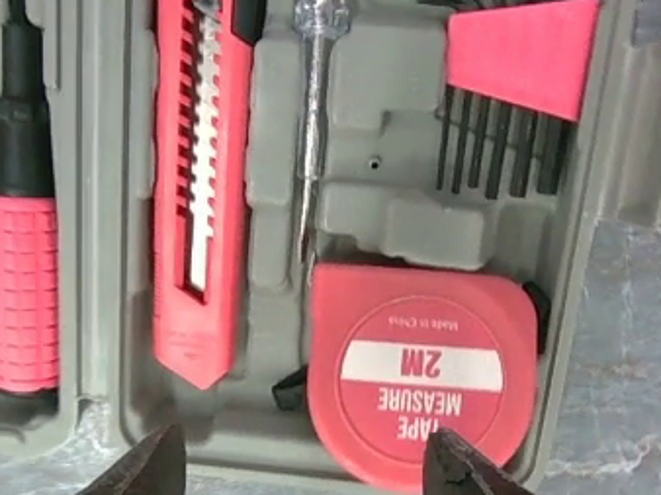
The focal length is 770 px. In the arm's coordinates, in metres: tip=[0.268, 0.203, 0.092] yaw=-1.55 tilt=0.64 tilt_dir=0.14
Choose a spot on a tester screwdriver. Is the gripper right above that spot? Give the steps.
Tester screwdriver: pixel (321, 42)
Going straight down, the gripper lands at: (319, 379)
Offset right in the image ≈ 0.000 m
Offset up in the image ≈ 0.082 m
Image right, in the arm's axes = (cos(yaw), sin(yaw)) = (cos(-1.55), sin(-1.55)) = (0.021, -1.000)
Image up, in the arm's axes = (-sin(yaw), cos(yaw)) = (1.000, 0.021)
Move = offset right × image right + offset up × image up = 0.000 × (0.021, -1.000) + 0.082 × (1.000, 0.021) = (0.082, 0.002) m
New position = tip + move = (0.268, 0.203) + (0.082, 0.002) = (0.350, 0.205) m
Length of the move = √(0.082² + 0.002²) = 0.082 m
Lined up (within 0.02 m)? 0.082 ≥ 0.02, so no
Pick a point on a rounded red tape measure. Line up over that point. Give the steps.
Rounded red tape measure: pixel (435, 374)
Going straight down, the gripper lands at: (319, 379)
Offset right in the image ≈ 0.029 m
Offset up in the image ≈ 0.001 m
Image right, in the arm's axes = (cos(yaw), sin(yaw)) = (cos(-1.55), sin(-1.55)) = (0.021, -1.000)
Image up, in the arm's axes = (-sin(yaw), cos(yaw)) = (1.000, 0.021)
Move = offset right × image right + offset up × image up = 0.029 × (0.021, -1.000) + 0.001 × (1.000, 0.021) = (0.002, -0.029) m
New position = tip + move = (0.268, 0.203) + (0.002, -0.029) = (0.270, 0.174) m
Length of the move = √(0.002² + (-0.029)²) = 0.029 m
Lined up already (within 0.02 m)? 0.029 ≥ 0.02, so no
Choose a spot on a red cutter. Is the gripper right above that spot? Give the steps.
Red cutter: pixel (196, 139)
Going straight down, the gripper lands at: (319, 379)
Offset right in the image ≈ -0.033 m
Offset up in the image ≈ 0.060 m
Image right, in the arm's axes = (cos(yaw), sin(yaw)) = (cos(-1.55), sin(-1.55)) = (0.021, -1.000)
Image up, in the arm's axes = (-sin(yaw), cos(yaw)) = (1.000, 0.021)
Move = offset right × image right + offset up × image up = -0.033 × (0.021, -1.000) + 0.060 × (1.000, 0.021) = (0.059, 0.034) m
New position = tip + move = (0.268, 0.203) + (0.059, 0.034) = (0.327, 0.237) m
Length of the move = √(0.059² + 0.034²) = 0.068 m
Lined up (within 0.02 m)? 0.068 ≥ 0.02, so no
